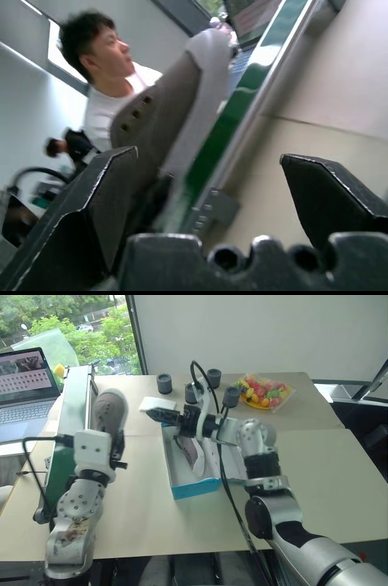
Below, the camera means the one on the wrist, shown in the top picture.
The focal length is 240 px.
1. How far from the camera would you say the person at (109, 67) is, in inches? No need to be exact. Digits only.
34
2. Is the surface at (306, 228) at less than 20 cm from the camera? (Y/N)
Y.
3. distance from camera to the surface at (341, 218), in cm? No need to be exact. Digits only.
7
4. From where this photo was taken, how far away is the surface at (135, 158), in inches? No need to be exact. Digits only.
4
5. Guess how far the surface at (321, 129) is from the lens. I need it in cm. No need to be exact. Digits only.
34
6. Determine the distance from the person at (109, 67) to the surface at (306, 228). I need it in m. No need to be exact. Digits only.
0.90
